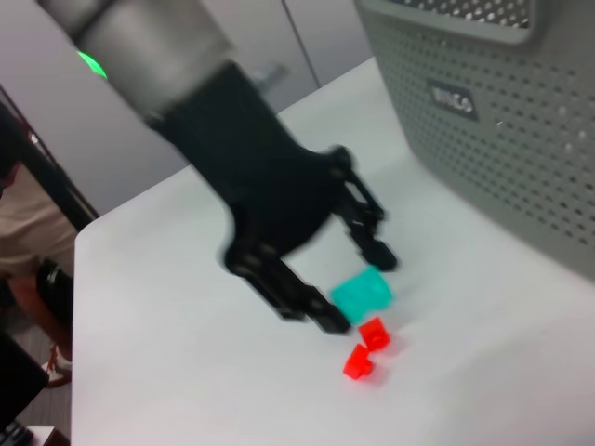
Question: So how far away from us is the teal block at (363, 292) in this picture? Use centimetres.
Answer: It's 34.2 centimeters away.

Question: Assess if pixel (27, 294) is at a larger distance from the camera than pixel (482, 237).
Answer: yes

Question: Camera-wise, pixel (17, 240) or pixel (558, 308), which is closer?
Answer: That's pixel (558, 308).

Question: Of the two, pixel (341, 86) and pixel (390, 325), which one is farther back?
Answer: Pixel (341, 86) is further.

